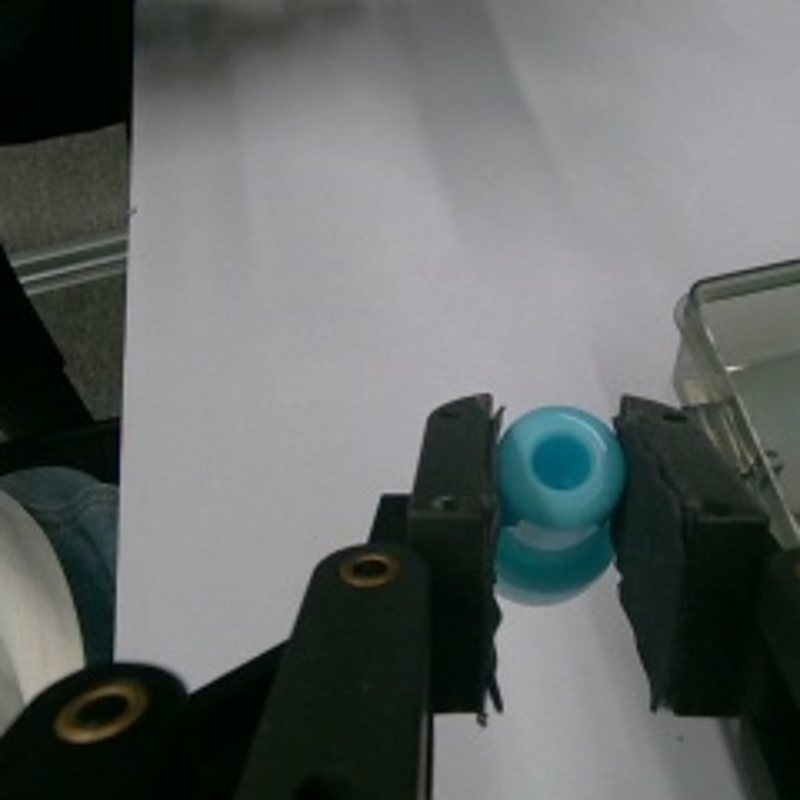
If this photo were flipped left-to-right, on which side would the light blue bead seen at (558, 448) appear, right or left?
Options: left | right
left

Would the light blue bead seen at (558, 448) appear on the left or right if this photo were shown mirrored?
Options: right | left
left

